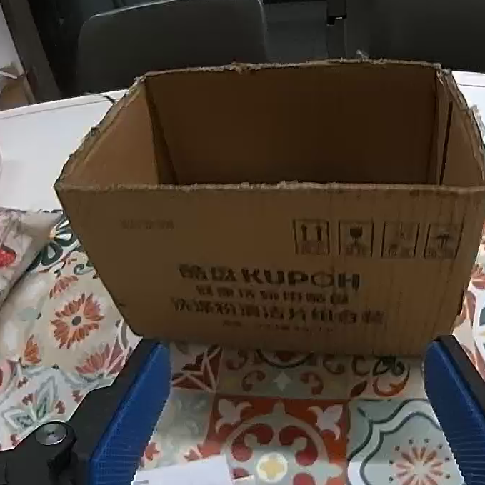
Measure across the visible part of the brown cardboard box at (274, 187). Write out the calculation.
Physical size ≈ 20.0 cm
Edges: (274, 65), (274, 348)
Apparent size = 348 − 65 = 283 px
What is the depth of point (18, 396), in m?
0.289
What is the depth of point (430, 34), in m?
0.720
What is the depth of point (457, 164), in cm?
25.8
